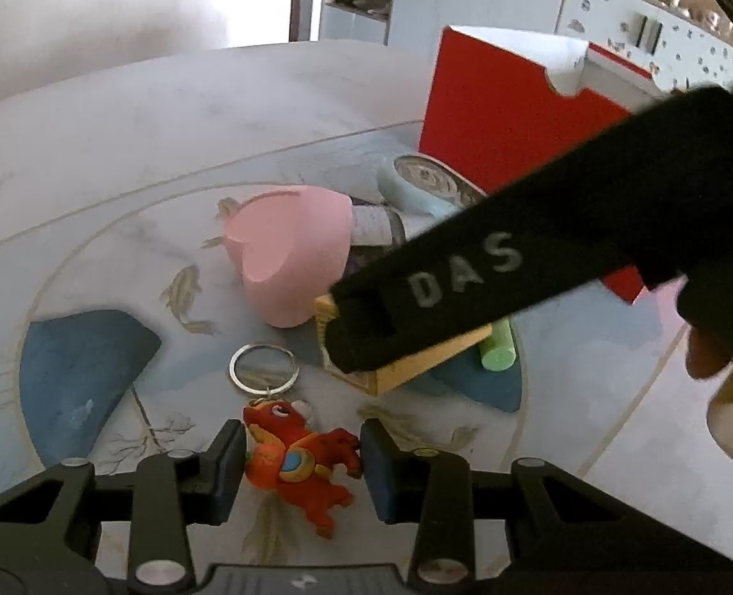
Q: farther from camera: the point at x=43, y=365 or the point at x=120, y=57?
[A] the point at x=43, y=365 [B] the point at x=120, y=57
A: [B]
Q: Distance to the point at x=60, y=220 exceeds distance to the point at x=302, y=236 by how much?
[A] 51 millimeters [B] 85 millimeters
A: [A]
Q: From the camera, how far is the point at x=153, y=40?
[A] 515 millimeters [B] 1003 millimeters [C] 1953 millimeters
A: [B]
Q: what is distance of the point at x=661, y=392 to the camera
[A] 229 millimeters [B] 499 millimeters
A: [A]
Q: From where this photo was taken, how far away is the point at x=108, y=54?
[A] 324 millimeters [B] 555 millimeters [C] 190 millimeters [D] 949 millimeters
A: [D]
